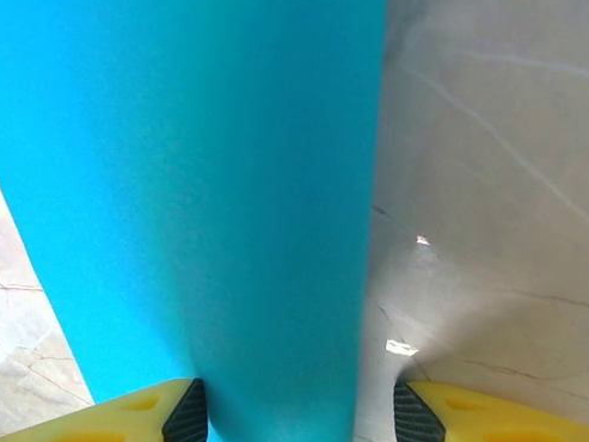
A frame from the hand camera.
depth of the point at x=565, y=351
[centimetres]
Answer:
7.1 centimetres
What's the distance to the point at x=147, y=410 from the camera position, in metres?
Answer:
0.076 metres
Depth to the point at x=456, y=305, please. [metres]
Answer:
0.075 metres
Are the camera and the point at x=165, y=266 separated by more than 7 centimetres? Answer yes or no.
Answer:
yes
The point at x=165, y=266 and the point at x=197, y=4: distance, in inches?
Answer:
2.0 inches
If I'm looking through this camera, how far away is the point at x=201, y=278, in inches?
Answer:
3.6 inches
